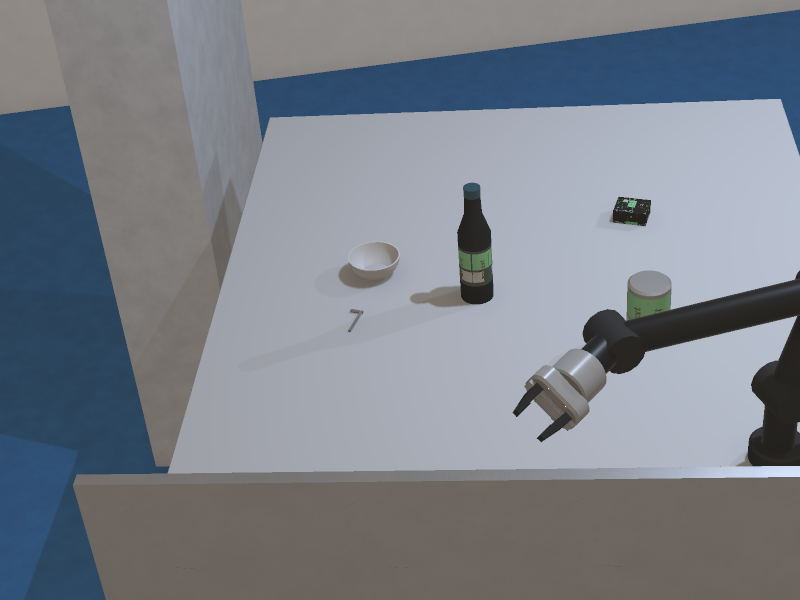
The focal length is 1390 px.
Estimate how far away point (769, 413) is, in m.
2.077
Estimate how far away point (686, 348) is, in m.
2.384
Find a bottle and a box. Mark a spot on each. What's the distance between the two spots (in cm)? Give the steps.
Bottle: pixel (475, 250), depth ≈ 246.4 cm
Box: pixel (631, 211), depth ≈ 269.2 cm
Offset across the image ≈ 32.5 cm
Depth offset = 269.2 − 246.4 = 22.8 cm
Distance = √(offset across the image² + depth offset²) = √(32.5² + 22.8²) = 39.7 cm
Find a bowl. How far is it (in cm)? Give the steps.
Position in the image: (374, 259)
Opposite edges: (348, 260), (398, 260)
Apparent size = 398 − 348 = 50 px
Real size ≈ 9.5 cm
Distance = focal length × real size ÷ apparent size = 1390 × 9.5 ÷ 50 = 264.1 cm
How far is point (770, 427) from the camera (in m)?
2.088
